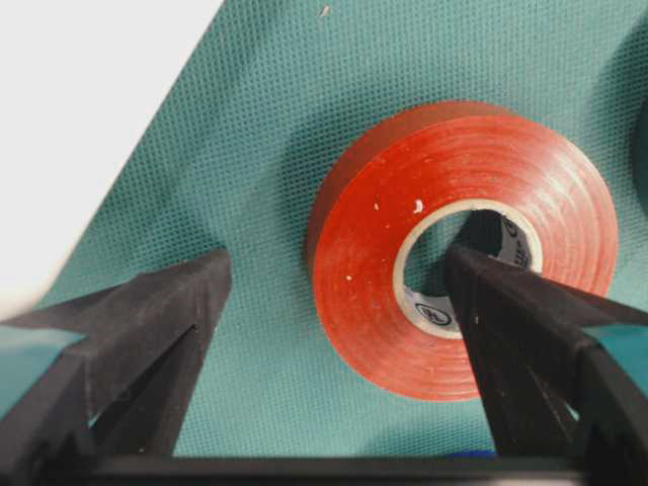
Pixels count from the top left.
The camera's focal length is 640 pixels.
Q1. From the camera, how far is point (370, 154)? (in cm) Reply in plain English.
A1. The range from the camera to point (370, 154) is 14.2 centimeters.

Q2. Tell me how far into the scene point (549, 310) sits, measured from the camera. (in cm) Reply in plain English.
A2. Along the camera's viewing axis, point (549, 310) is 11.0 centimeters out.

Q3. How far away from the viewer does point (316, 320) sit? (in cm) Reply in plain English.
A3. Point (316, 320) appears at a camera distance of 17.1 centimeters.

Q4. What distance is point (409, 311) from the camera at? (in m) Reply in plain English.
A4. Measured from the camera, point (409, 311) is 0.155 meters away.

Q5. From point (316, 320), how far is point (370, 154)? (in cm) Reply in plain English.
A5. The real-world distance between point (316, 320) and point (370, 154) is approximately 5.1 centimeters.

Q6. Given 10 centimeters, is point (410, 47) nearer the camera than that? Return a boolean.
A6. False

